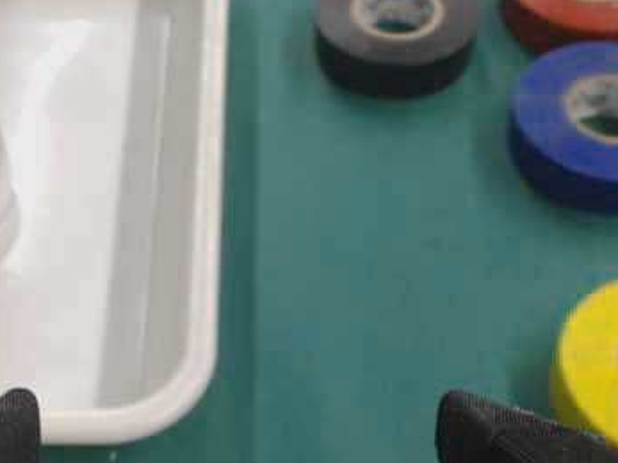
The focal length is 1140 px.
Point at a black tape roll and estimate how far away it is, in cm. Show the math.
Pixel: (396, 18)
Endpoints: (317, 29), (476, 29)
Size in the image = 476 - 317 = 159 px
True size: about 6.3 cm
Distance = focal length * true size / size in the image = 1140 * 6.3 / 159 = 45.2 cm
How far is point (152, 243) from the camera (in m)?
0.42
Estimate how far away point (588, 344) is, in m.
0.37
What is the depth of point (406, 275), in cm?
40.9
